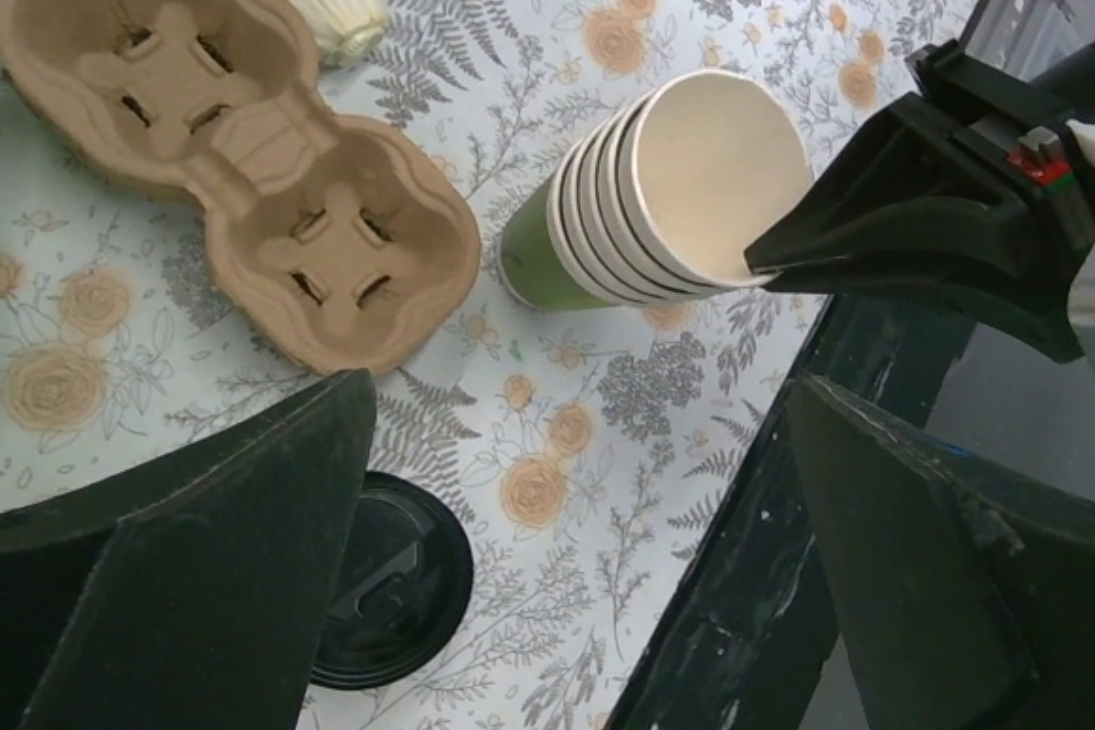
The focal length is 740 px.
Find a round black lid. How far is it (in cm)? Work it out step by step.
Position in the image: (387, 581)
Edge pixels: (375, 687), (429, 493)
Size in the image = √((429 − 375)² + (687 − 493)²) = 201 px
Real size ≈ 8.7 cm
Distance = focal length × real size / size in the image = 740 × 8.7 / 201 = 32.0 cm
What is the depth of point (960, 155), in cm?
22.3
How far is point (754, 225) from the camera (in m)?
0.306
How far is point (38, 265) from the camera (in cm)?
33.0
